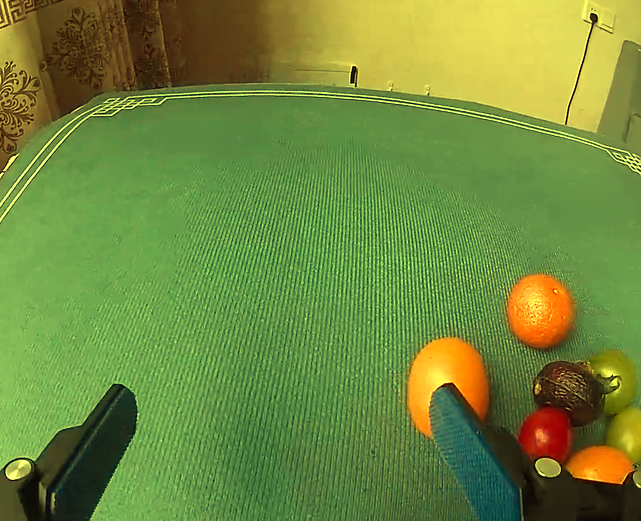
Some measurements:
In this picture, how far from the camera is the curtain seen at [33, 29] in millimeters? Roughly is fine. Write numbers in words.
Three hundred sixty-one millimetres.
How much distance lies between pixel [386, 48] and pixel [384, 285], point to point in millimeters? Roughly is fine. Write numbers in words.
One thousand two hundred thirty-eight millimetres.
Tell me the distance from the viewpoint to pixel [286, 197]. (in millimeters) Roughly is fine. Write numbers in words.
Two hundred fifty-seven millimetres.
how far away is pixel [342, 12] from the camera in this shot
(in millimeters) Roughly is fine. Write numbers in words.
One thousand eighty-five millimetres.
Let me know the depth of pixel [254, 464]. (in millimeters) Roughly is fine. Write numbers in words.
One hundred forty millimetres.
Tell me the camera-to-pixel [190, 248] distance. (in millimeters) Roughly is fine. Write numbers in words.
Two hundred eighteen millimetres.
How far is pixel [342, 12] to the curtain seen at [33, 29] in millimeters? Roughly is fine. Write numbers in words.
Nine hundred ninety-six millimetres.
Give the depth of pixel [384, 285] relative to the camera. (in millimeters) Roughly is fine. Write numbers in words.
Two hundred eleven millimetres.
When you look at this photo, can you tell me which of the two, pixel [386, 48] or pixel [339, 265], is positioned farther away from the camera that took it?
Pixel [386, 48].
